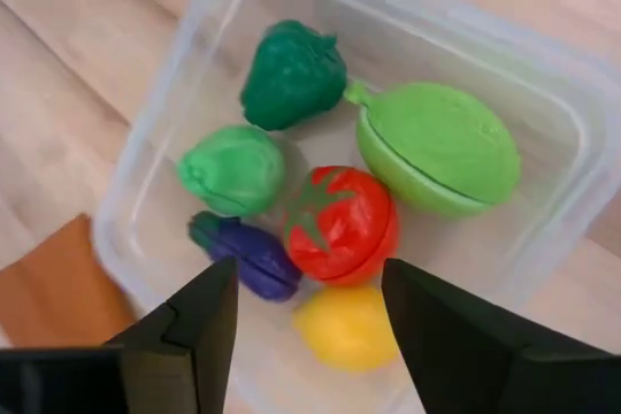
1. In the image from the wrist camera, what shift lines the gripper up on the tupperware at (562, 99)? Measure in meters. A rough figure will do. Tell me briefly.
Move 0.12 m to the right and 0.04 m up.
2. In the image from the wrist camera, what shift lines the gripper up on the dark green pepper at (296, 79)? Measure in meters. A rough figure will do. Tell me briefly.
Move 0.00 m to the left and 0.05 m up.
3. Determine whether the red tomato at (339, 231) is within 0.07 m of the end-effector fingertips. Write 1 for yes and 0 for no.
1
4. How far does the purple toy eggplant at (227, 237) sit to either side of the jaws? Measure in meters. A rough figure will do. Reply in plain English.
Roughly 0.03 m to the left for the purple toy eggplant at (227, 237).
5. How far ahead of your fingertips is the tupperware at (562, 99), counting only the way the gripper faces? Measure in meters. A rough figure will do. Tell me briefly.
Still 0.08 m.
6. What forward advance puts the fingertips level with the purple toy eggplant at (227, 237)? Measure in meters. A rough figure will do. Tell me briefly.
0.09 m in the pointing direction.
7. Measured only along the gripper's pointing direction, how far away from the fingertips is the dark green pepper at (296, 79)? Measure in meters. A rough figure will do. Tell me briefly.
Looks like 0.08 m.
